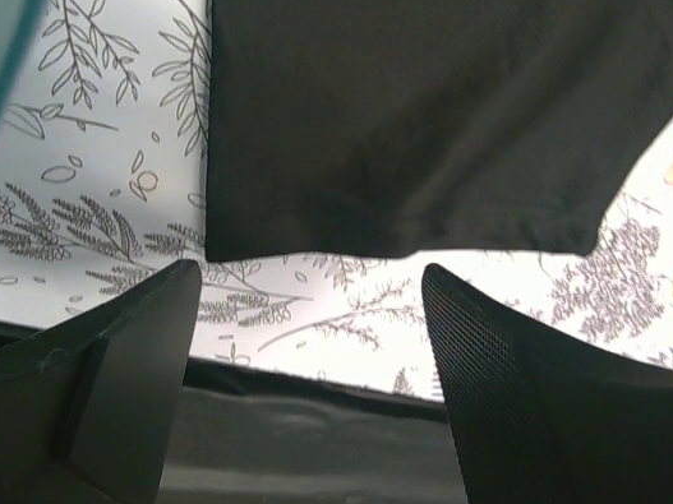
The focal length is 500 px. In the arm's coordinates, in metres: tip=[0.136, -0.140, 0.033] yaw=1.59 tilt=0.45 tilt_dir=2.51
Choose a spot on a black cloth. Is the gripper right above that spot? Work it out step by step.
Black cloth: pixel (443, 75)
Spot straight below the gripper: (290, 239)
Error right in the image ≈ 0.048 m
Error up in the image ≈ 0.052 m
Image right, in the arm's axes = (cos(yaw), sin(yaw)) = (cos(1.59), sin(1.59)) = (-0.019, 1.000)
Image up, in the arm's axes = (-sin(yaw), cos(yaw)) = (-1.000, -0.019)
Move = error right × image right + error up × image up = 0.048 × (-0.019, 1.000) + 0.052 × (-1.000, -0.019) = (-0.053, 0.047) m
Goal = tip + move = (0.136, -0.140) + (-0.053, 0.047) = (0.083, -0.093) m
Length of the move = √((-0.053)² + 0.047²) = 0.071 m
Lined up (within 0.02 m)? 0.071 ≥ 0.02, so no
